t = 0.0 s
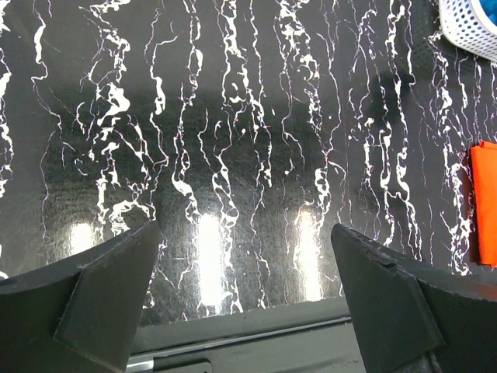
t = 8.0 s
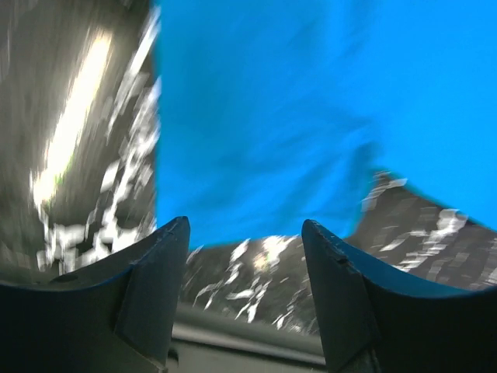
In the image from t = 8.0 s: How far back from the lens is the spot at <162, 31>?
Looks like 183 millimeters.

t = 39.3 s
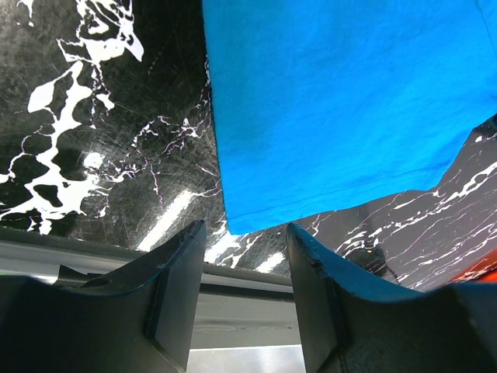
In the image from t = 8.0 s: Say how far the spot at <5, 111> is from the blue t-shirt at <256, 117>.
They're about 155 millimeters apart.

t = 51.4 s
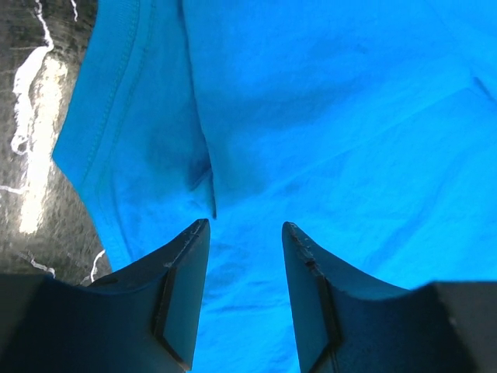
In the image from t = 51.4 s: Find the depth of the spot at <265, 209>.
It's roughly 187 millimeters from the lens.

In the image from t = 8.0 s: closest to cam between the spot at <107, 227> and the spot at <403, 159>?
The spot at <107, 227> is closer.

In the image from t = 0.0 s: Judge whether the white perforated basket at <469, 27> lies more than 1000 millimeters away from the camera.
No.

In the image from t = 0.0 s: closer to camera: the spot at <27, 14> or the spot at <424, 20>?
Looks like the spot at <27, 14>.

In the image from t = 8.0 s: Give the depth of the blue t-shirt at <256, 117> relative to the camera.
Estimated at 217 millimeters.

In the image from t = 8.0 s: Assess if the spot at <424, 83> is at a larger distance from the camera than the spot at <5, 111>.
Yes.

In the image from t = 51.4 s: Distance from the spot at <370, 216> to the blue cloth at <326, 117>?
They're about 101 millimeters apart.

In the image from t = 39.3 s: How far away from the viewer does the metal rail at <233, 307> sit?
About 313 millimeters.

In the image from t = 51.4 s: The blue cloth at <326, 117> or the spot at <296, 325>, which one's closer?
The nearer one is the spot at <296, 325>.

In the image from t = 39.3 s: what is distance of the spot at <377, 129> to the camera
Its depth is about 178 millimeters.

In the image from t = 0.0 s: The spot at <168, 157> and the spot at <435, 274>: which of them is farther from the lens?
The spot at <168, 157> is the farther one.

